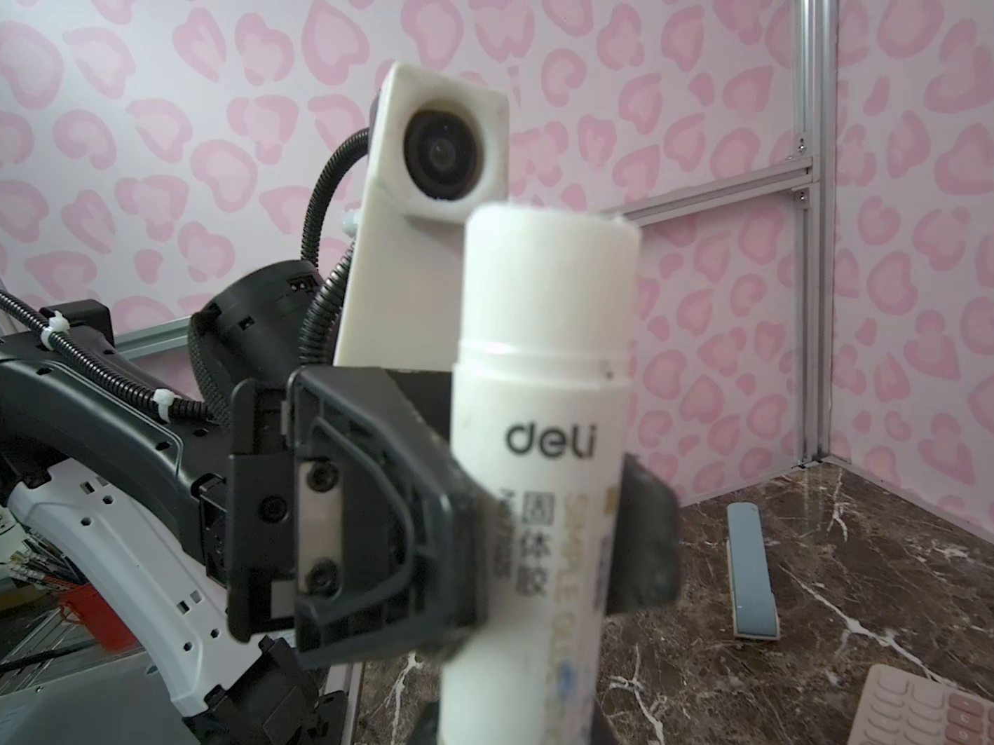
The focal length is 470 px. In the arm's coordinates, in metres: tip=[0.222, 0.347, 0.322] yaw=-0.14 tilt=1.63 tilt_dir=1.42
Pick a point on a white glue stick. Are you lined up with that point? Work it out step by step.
White glue stick: at (549, 264)
Where the gripper would land if lowered straight down: (501, 691)
Error right in the picture: about 0.022 m
Error up in the picture: about -0.008 m, ignoring height (the point only appears above the landing spot because of the viewpoint)
Picture right, in the arm's axes = (cos(yaw), sin(yaw)) = (cos(-0.14), sin(-0.14)) = (0.990, -0.140)
Picture up, in the arm's axes = (-sin(yaw), cos(yaw)) = (0.140, 0.990)
Move = error right * picture right + error up * picture up = 0.022 * (0.990, -0.140) + (-0.008) * (0.140, 0.990) = (0.021, -0.011) m
Target = tip + move = (0.222, 0.347) + (0.021, -0.011) = (0.243, 0.336) m
Length of the move = sqrt(0.021^2 + (-0.011)^2) = 0.024 m
Lined up (within 0.02 m)? 0.024 >= 0.02, so no
